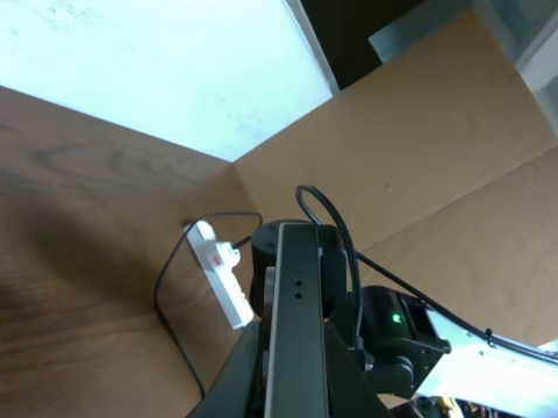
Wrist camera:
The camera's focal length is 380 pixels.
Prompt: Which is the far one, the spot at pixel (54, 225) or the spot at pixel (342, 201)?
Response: The spot at pixel (342, 201).

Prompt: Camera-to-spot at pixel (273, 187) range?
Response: About 108 cm.

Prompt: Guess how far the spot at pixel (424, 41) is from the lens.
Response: About 94 cm.

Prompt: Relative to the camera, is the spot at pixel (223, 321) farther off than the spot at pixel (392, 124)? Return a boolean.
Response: False

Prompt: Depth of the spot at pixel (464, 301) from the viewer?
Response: About 90 cm.

